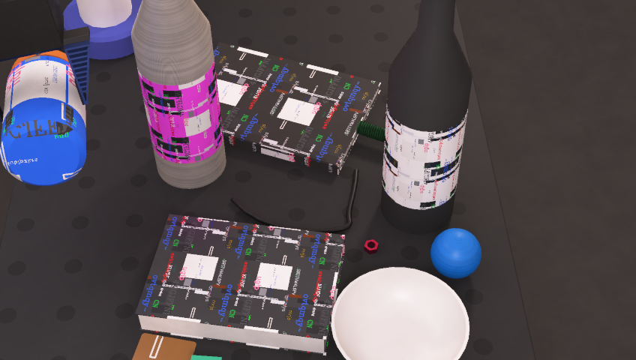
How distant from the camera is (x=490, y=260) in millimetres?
970

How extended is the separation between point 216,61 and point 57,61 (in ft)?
0.991

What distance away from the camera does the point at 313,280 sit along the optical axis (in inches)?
36.27

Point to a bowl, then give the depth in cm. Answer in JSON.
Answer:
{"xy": [400, 317], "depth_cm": 92.1}

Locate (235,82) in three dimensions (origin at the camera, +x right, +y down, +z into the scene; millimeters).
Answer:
(-97, -114, 1130)

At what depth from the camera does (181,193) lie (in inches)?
40.71

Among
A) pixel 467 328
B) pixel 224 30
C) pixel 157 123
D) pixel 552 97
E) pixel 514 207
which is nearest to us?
pixel 467 328

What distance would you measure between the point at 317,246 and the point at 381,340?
0.113 m

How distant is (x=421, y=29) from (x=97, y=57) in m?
0.496

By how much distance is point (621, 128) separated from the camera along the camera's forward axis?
1951mm

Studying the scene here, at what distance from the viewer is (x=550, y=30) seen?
2.159 m

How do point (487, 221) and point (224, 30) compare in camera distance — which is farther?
point (224, 30)

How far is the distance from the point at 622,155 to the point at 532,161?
18.1 cm

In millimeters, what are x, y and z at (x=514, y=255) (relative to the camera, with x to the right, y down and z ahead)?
(355, 136, 1740)

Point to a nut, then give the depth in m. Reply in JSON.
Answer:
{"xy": [371, 244], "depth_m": 0.982}

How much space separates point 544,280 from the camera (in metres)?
1.702

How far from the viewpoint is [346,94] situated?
1116mm

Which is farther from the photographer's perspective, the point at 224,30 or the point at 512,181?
the point at 512,181

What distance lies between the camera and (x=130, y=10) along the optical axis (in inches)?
46.51
